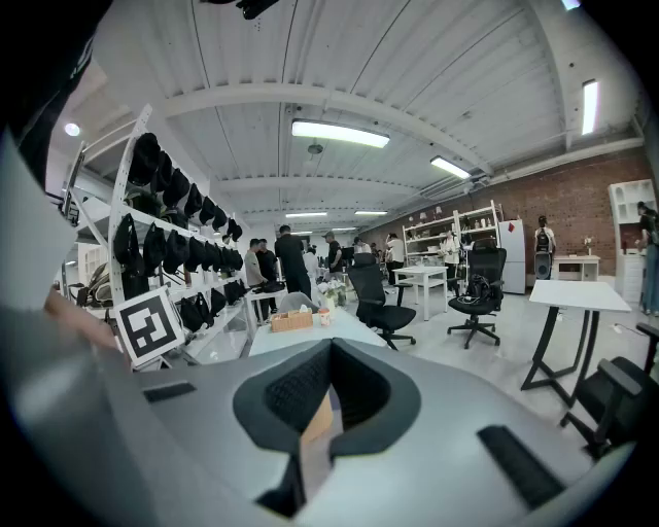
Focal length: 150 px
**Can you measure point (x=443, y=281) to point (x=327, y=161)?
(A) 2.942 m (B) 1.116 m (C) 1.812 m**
(A)

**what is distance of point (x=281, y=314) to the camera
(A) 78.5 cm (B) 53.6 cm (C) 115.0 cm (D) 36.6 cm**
(C)

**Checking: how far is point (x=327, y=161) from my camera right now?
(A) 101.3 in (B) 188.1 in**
(A)

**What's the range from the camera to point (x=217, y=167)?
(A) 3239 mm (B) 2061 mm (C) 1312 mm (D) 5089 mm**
(B)

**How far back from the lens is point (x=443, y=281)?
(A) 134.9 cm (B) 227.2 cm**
(B)

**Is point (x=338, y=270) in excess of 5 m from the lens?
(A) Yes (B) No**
(B)

